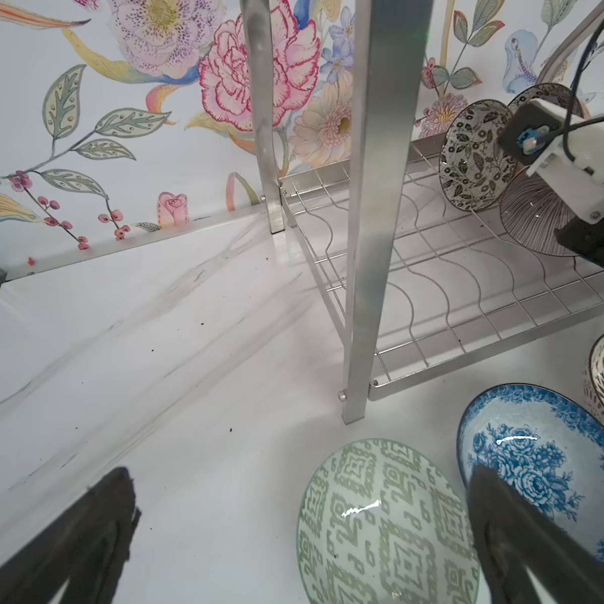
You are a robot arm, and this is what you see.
> Which is farther from the fingertips of the gripper in this image, the purple radial-striped bowl @ <529, 214> or the green-patterned bowl @ <382, 522>?
purple radial-striped bowl
> Looking at the picture, would you say the green-patterned bowl @ <382, 522> is left or right of the blue floral bowl @ <555, 471>?
left
> Using the blue floral bowl @ <555, 471> as the origin, is the purple radial-striped bowl @ <529, 214> up or down along the image's vertical axis?
up
